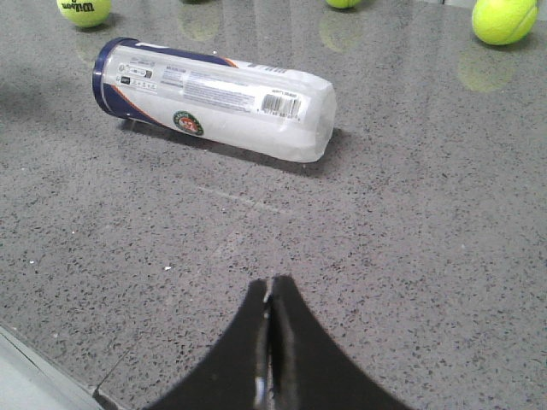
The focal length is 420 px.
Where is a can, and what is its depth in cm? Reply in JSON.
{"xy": [274, 111], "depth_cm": 33.0}
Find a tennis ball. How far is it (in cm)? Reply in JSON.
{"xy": [502, 21], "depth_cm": 47.2}
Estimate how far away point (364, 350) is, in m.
0.252
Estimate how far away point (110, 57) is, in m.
0.377
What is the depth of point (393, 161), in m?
0.369
